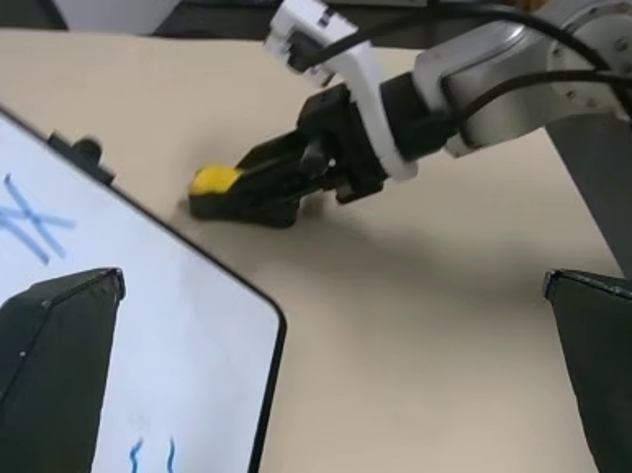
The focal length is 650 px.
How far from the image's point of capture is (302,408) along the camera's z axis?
0.302 meters

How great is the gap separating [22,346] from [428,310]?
31.2cm

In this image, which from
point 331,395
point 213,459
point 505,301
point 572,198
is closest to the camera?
point 213,459

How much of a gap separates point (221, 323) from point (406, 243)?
152 mm

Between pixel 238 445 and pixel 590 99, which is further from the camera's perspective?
pixel 590 99

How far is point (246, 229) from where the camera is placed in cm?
41.4

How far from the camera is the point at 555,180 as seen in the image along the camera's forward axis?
48.0cm

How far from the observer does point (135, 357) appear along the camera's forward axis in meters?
0.257

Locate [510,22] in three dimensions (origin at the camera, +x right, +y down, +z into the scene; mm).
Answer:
(94, -105, 319)

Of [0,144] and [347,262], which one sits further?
[347,262]

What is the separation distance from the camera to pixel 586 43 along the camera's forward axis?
0.315 m

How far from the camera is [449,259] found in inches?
15.79

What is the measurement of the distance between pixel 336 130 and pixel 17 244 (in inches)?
7.26

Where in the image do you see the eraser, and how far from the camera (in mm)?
(216, 184), 406 mm

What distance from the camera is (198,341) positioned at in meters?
0.286

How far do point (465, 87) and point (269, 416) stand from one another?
0.192m

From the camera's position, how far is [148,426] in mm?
242

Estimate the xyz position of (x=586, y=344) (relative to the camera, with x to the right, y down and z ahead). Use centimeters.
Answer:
(3.9, 1.6, 9.4)
